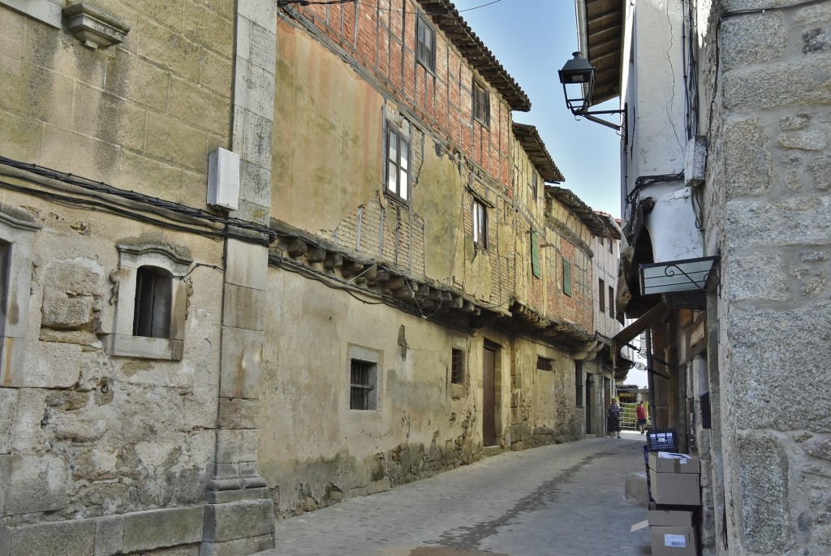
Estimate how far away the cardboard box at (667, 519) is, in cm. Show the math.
Edges: (647, 518), (692, 518)
Real size ≈ 37.8 cm
Apparent size = 692 - 647 = 45 px
Focal length ≈ 800 px
Depth = focal length * real size / apparent size = 800 * 37.8 / 45 = 672.0 cm
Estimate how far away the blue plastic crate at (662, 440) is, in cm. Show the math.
Edges: (646, 440), (678, 440)
Real size ≈ 31.0 cm
Apparent size = 678 - 646 = 32 px
Depth = focal length * real size / apparent size = 800 * 31.0 / 32 = 775.0 cm
